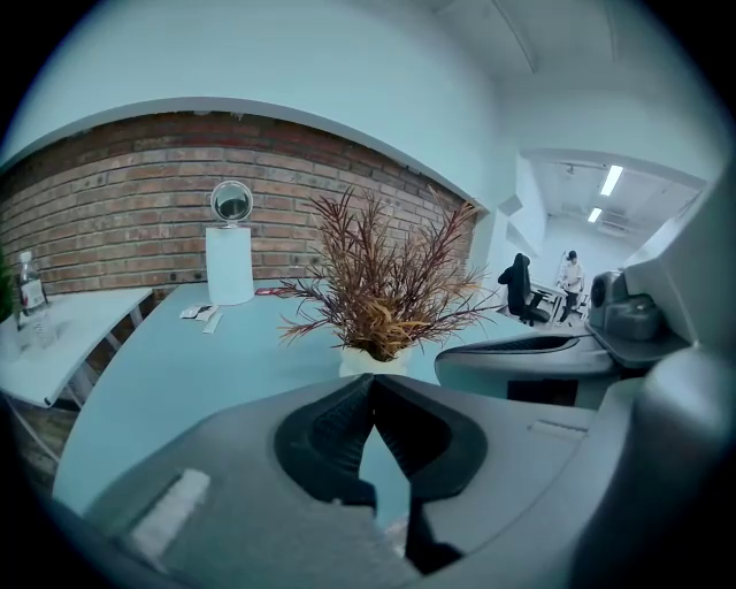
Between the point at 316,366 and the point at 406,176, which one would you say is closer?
the point at 316,366

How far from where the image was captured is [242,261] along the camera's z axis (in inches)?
17.88

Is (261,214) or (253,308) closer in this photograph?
(253,308)

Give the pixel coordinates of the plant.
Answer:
(378, 283)

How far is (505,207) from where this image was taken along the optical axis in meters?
1.29

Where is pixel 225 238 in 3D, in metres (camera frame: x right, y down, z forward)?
(-0.414, -0.152, 0.407)

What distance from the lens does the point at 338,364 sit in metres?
0.30

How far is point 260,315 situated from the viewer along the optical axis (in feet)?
1.38

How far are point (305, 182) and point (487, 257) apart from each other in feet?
5.11

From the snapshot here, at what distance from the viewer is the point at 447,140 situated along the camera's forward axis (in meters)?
0.79

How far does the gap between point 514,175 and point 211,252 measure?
2.06 m

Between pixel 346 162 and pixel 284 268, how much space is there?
0.61 m

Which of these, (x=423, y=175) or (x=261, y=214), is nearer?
(x=261, y=214)

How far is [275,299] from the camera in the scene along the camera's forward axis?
53.5 centimetres

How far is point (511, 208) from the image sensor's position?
1.30 m

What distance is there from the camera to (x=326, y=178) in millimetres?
730

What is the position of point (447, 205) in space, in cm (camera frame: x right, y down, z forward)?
(55.4, -60.6, 109.1)

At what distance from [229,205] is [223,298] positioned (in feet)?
0.94
